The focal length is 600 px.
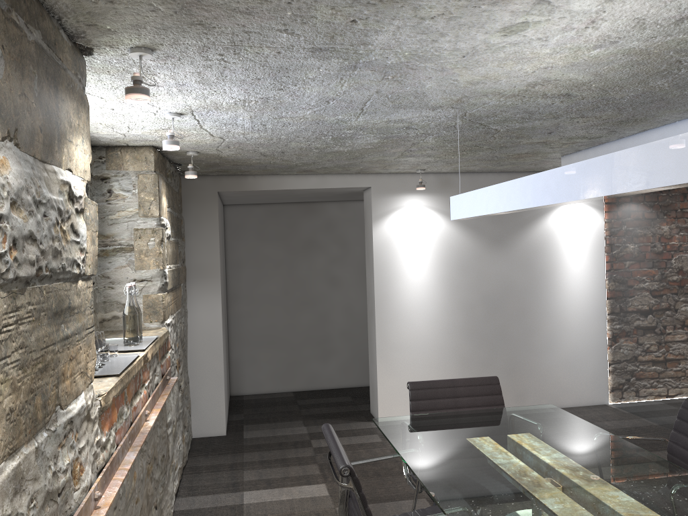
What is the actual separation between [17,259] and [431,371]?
14.2 feet

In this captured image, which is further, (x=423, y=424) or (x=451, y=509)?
(x=423, y=424)

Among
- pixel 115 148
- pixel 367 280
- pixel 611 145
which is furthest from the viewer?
pixel 367 280

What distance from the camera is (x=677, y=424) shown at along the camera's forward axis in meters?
2.49

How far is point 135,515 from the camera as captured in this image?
2428 mm

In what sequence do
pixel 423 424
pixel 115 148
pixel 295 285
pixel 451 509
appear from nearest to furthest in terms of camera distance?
pixel 451 509
pixel 423 424
pixel 115 148
pixel 295 285

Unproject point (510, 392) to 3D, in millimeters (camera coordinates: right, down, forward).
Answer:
(1496, 1201, 5338)

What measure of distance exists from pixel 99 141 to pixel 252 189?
1734 mm

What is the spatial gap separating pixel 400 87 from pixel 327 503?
2447 mm

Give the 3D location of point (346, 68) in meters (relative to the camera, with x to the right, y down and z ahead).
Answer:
(0.01, -0.68, 2.13)

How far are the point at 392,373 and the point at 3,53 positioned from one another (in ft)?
14.2

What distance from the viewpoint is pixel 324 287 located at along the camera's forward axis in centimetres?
643

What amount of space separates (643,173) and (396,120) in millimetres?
1695

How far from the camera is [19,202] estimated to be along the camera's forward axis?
1254 mm

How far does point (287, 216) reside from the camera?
6354mm

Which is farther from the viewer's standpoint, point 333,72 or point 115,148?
point 115,148

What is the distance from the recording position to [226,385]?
18.0 ft

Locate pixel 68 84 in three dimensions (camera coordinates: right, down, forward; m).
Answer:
(-0.78, -0.49, 1.70)

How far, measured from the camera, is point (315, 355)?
642 cm

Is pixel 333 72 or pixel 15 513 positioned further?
pixel 333 72

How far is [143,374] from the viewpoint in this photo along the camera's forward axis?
8.81ft

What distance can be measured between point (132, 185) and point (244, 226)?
281cm

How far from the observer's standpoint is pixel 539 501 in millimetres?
1833
